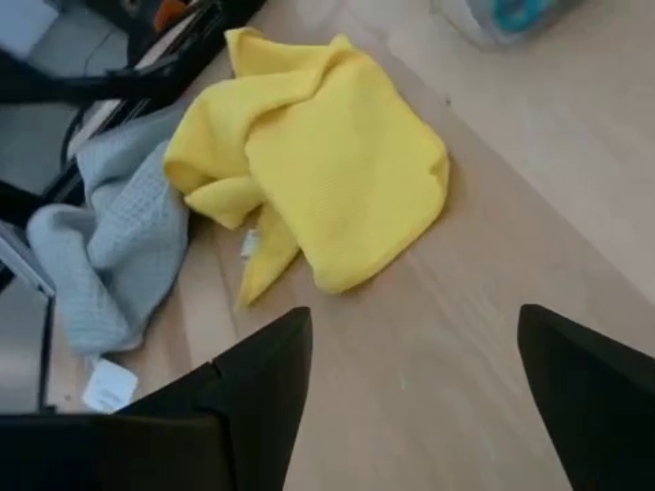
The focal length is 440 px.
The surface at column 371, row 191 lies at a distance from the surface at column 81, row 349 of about 279 mm.
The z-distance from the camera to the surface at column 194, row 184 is 332 mm.
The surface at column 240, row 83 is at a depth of 317 mm.
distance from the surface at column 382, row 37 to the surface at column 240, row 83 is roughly 108 mm
